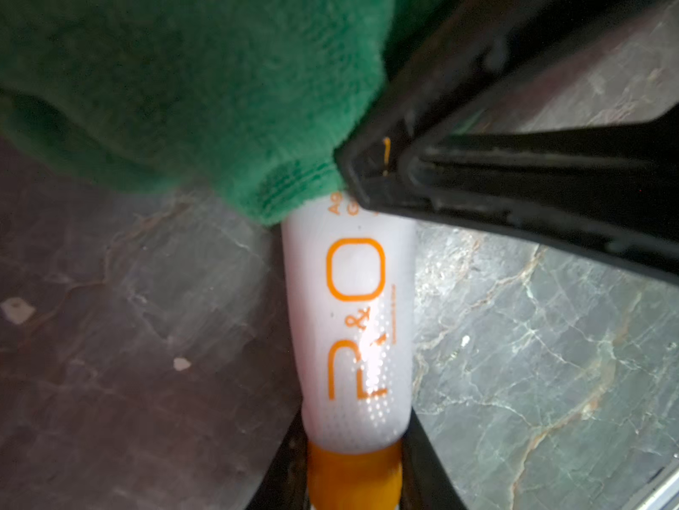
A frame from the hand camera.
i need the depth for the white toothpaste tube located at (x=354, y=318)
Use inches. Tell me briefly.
Roughly 2.6 inches from the viewpoint.
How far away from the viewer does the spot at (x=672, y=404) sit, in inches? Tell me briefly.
Maybe 4.9 inches.
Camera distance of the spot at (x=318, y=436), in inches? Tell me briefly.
It's 2.8 inches away.
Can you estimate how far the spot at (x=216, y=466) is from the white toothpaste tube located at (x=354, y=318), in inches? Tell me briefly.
They're about 2.9 inches apart.
